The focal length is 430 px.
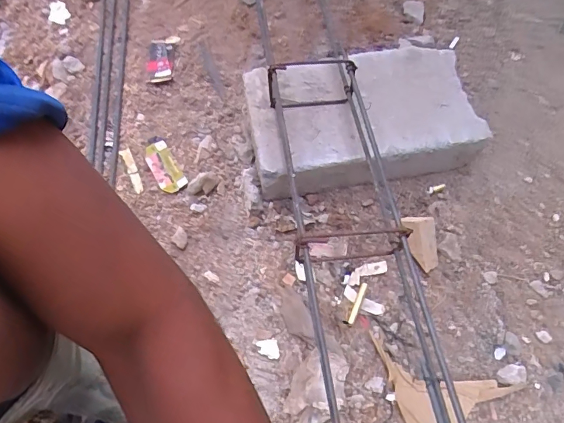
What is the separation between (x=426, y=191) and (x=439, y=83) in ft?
0.497

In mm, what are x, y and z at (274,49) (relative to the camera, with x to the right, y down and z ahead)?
(-14, -290, 774)

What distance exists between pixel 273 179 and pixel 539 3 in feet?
1.731

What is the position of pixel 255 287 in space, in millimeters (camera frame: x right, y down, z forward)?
(-36, 100, 573)

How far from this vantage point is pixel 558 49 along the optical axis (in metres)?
0.683

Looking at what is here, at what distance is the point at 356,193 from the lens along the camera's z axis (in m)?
0.636

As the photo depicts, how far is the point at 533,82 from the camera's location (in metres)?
0.665

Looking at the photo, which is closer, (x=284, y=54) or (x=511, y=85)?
(x=511, y=85)

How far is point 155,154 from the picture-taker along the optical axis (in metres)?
0.685

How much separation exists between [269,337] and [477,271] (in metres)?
0.285

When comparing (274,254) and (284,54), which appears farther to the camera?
(284,54)

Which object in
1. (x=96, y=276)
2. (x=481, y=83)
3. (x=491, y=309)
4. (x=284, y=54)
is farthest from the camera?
(x=284, y=54)

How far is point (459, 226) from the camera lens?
0.595 metres

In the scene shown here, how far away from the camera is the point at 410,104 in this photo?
604 mm

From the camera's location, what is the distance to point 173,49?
78.4 centimetres

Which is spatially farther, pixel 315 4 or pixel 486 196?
pixel 315 4

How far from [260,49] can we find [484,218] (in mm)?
458

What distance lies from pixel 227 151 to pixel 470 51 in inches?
16.98

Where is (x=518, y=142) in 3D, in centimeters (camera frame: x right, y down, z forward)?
(35.0, -10.2, 64.3)

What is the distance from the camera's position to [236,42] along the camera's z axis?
0.777 m

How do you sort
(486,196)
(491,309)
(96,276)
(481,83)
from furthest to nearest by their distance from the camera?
(481,83)
(486,196)
(491,309)
(96,276)

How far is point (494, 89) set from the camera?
68.2cm

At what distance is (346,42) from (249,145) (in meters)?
0.296
